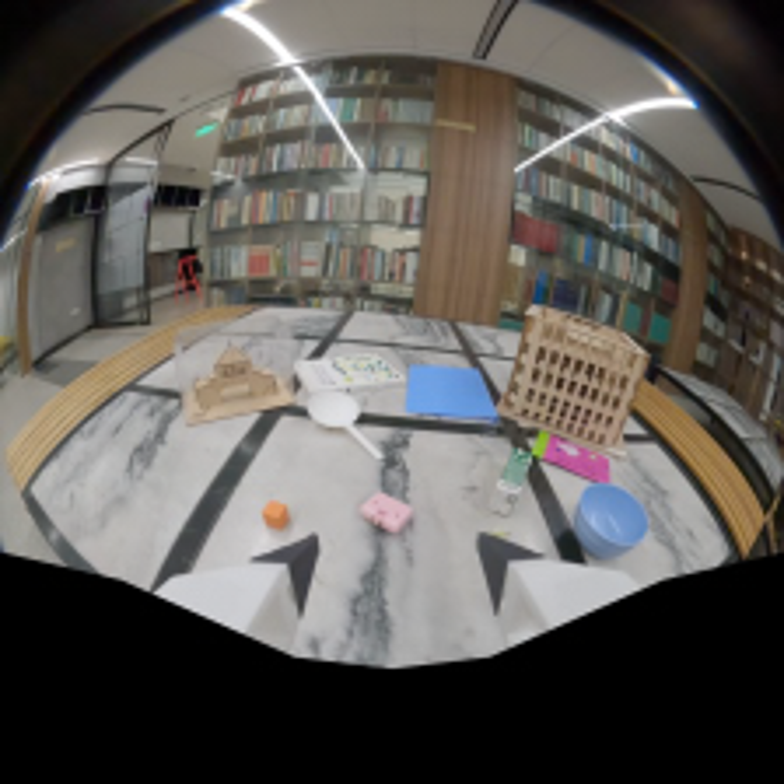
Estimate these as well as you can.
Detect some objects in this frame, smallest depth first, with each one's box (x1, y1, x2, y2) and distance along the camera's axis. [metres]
orange cube: [262, 500, 290, 528], 0.384 m
blue bowl: [574, 483, 648, 560], 0.422 m
pink toy block: [360, 494, 413, 532], 0.431 m
pink packet: [542, 434, 609, 483], 0.618 m
wooden basket: [497, 304, 651, 455], 0.649 m
white ladle: [308, 392, 382, 458], 0.690 m
wooden building model: [186, 346, 294, 424], 0.694 m
blue folder: [406, 364, 497, 424], 0.865 m

